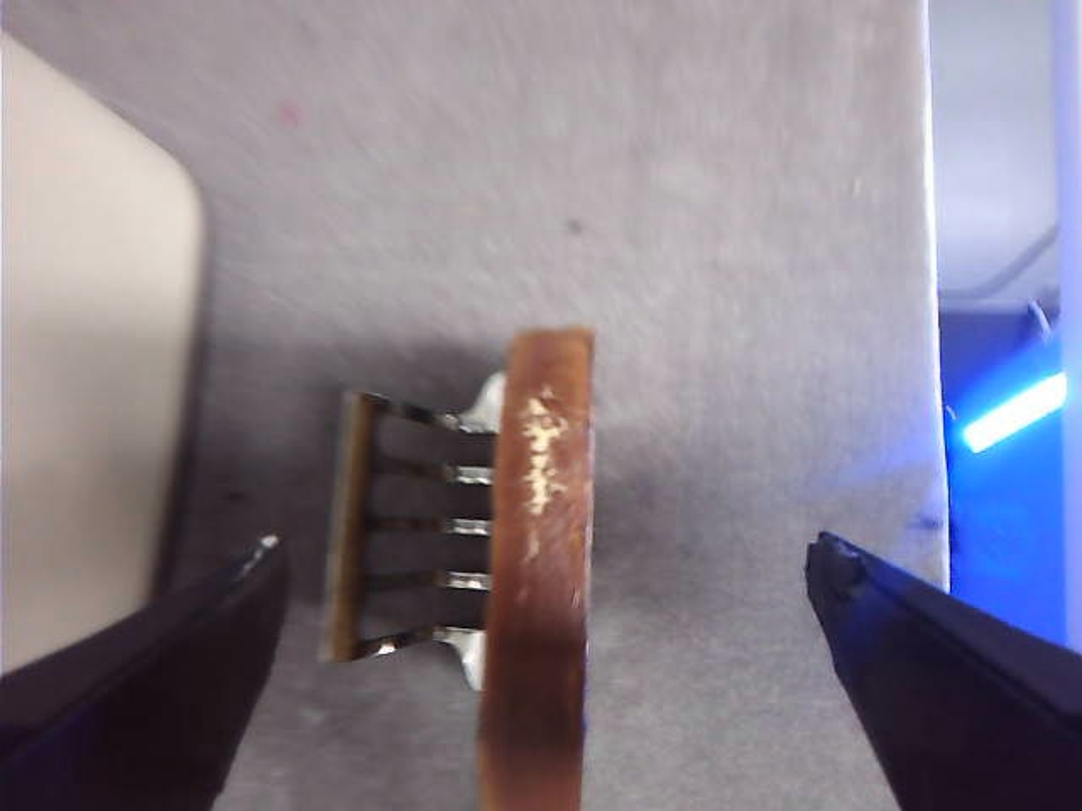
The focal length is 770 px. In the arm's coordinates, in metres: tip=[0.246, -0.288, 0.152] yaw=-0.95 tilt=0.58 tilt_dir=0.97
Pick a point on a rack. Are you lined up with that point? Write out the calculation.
Rack: pixel (399, 526)
Where the gripper would land: (645, 553)
Gap right in the image ≈ -0.091 m
Gap up in the image ≈ 0.010 m
Image right, in the arm's axes = (cos(yaw), sin(yaw)) = (cos(-0.95), sin(-0.95)) = (0.582, -0.813)
Image up, in the arm's axes = (-sin(yaw), cos(yaw)) = (0.813, 0.582)
Move = gap right × image right + gap up × image up = -0.091 × (0.582, -0.813) + 0.010 × (0.813, 0.582) = (-0.045, 0.080) m
Target = tip + move = (0.246, -0.288) + (-0.045, 0.080) = (0.201, -0.208) m
Length of the move = √((-0.045)² + 0.080²) = 0.092 m
Lined up (within 0.02 m)? 0.092 ≥ 0.02, so no
